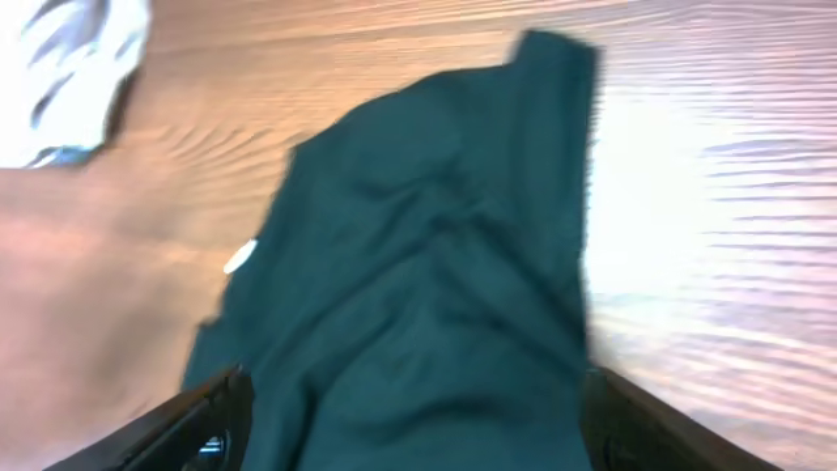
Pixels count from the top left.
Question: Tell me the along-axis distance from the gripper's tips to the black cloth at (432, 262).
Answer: 0.220 metres.

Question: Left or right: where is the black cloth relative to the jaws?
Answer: Right.

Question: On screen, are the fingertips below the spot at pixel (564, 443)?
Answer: No.

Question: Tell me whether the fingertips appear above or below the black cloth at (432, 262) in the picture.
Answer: Below.

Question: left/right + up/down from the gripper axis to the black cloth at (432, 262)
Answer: Right by 0.012 metres, down by 0.086 metres.

